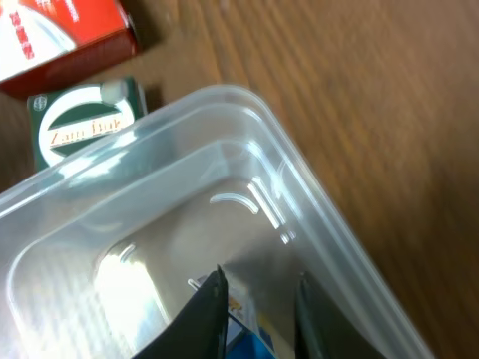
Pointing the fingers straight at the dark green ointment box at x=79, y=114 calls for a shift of 10.7 centimetres to the left and 2.7 centimetres up.
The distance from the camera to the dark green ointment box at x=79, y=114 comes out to 18.7 centimetres.
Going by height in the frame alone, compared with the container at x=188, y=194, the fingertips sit lower.
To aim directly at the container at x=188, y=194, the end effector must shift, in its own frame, down.
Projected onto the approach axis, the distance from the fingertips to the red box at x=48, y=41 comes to 13.7 centimetres.
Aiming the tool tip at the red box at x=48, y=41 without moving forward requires 12.9 centimetres to the left and 6.6 centimetres up.
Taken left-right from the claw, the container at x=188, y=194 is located 4.7 centimetres to the left.
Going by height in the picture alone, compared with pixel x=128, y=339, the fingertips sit higher.
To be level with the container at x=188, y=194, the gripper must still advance 11.1 centimetres.
